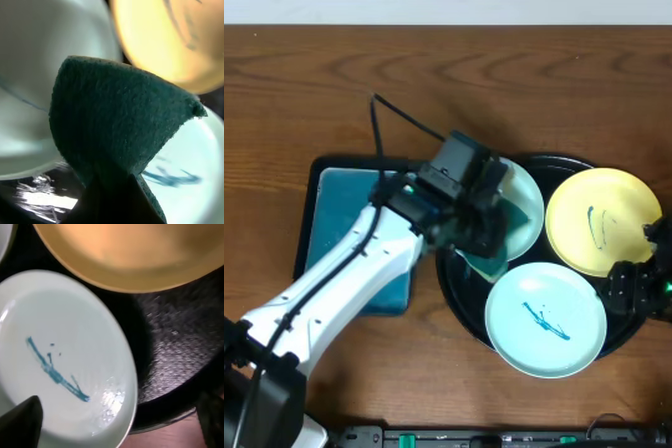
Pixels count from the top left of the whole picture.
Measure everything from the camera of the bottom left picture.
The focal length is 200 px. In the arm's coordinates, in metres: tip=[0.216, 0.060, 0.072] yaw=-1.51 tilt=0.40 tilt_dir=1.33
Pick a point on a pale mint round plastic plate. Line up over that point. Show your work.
Pale mint round plastic plate: pixel (54, 348)
Where the gripper would land: (153, 347)
Offset right in the picture ≈ -0.093 m
Offset up in the picture ≈ -0.010 m
Picture right, in the arm's axes = (cos(yaw), sin(yaw)) = (cos(-1.51), sin(-1.51)) = (0.061, -0.998)
Picture up, in the arm's axes = (-sin(yaw), cos(yaw)) = (0.998, 0.061)
Move = offset right * picture right + offset up * picture up = -0.093 * (0.061, -0.998) + (-0.010) * (0.998, 0.061) = (-0.016, 0.092) m
New position = tip + move = (0.216, 0.060) + (-0.016, 0.092) = (0.200, 0.152) m
Length of the move = sqrt((-0.016)^2 + 0.092^2) = 0.093 m
Lined up before the move (within 0.02 m)? 0.093 >= 0.02, so no
